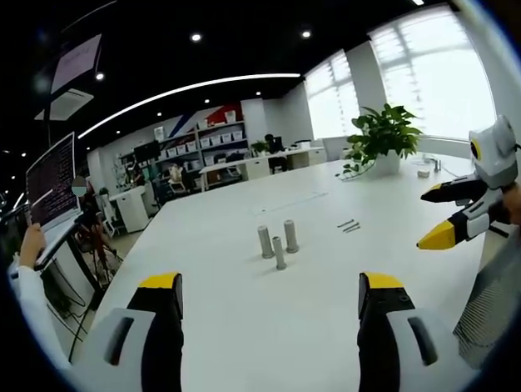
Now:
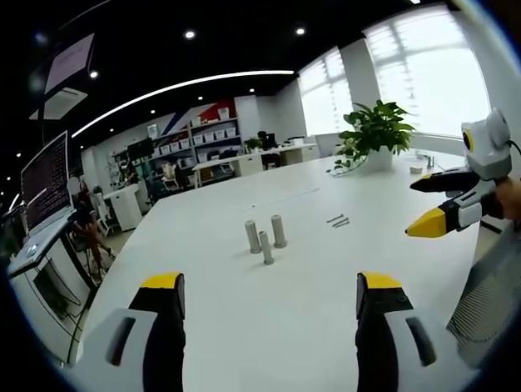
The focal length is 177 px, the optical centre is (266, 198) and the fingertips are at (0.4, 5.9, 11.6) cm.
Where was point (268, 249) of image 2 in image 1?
[281, 254]
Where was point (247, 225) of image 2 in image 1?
[260, 230]
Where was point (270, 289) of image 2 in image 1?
[282, 295]
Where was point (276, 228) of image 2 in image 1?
[289, 233]
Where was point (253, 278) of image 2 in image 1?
[263, 283]
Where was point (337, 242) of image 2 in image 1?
[348, 247]
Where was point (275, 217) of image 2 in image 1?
[288, 222]
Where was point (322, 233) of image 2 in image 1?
[333, 238]
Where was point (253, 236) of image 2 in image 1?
[265, 241]
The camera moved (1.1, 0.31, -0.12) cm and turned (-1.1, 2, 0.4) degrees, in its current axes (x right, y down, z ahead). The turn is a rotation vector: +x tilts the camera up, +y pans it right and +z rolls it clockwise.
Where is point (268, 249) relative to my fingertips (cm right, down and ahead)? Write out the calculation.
Same point in image 1: (281, 254)
Lens distortion: small
Without the rotation = (281, 254) rotated by (1.1, -2, -0.4) degrees = (275, 250)
Shift in x = 275 - 268 = 7 px, too small to triangulate
Estimated depth: about 29.3 cm
Right of the camera: about 0.4 cm
Down from the camera: about 8.7 cm
From the fingertips = (right, down, depth) - fingertips = (0.4, 8.7, 29.3) - (0.4, 5.9, 11.6) = (0.0, 2.8, 17.7) cm
Would the fingertips close on that exact spot? no
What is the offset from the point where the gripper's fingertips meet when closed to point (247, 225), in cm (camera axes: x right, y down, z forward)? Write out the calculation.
Same point in image 1: (260, 230)
Lens distortion: small
Without the rotation = (260, 230) rotated by (1.1, -2, -0.4) degrees = (254, 227)
Shift in x = 254 - 247 = 7 px, too small to triangulate
Estimated depth: about 32.2 cm
Right of the camera: about -3.4 cm
Down from the camera: about 5.1 cm
From the fingertips = (right, down, depth) - fingertips = (-3.4, 5.1, 32.2) - (0.4, 5.9, 11.6) = (-3.8, -0.8, 20.6) cm
Would the fingertips close on that exact spot? no
